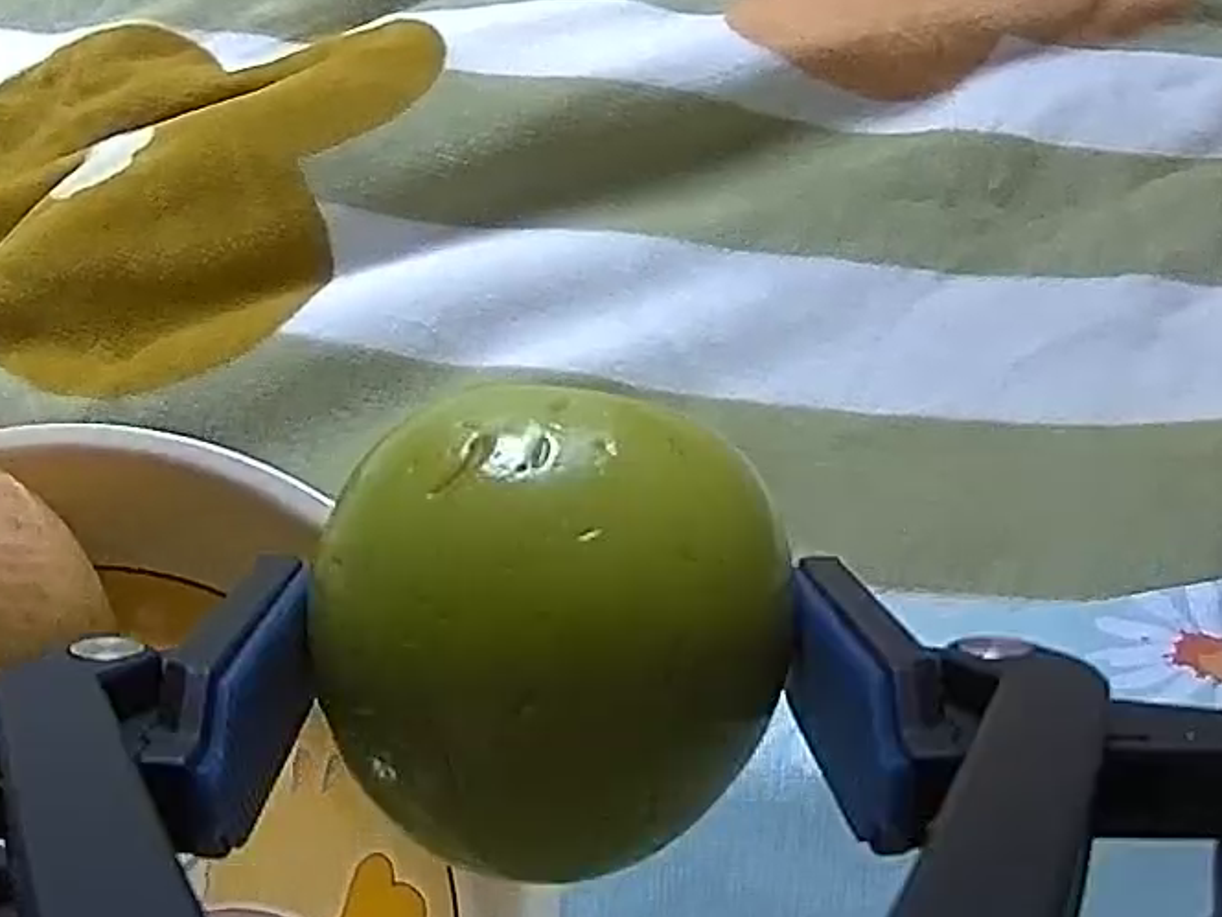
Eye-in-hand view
Before I do anything, I need to know how wide the green apple is. Tell me briefly.
Somewhere near 4.5 cm.

Where along the depth axis is the green apple, counting from the camera? Tell me briefly.
About 11.5 cm from the camera.

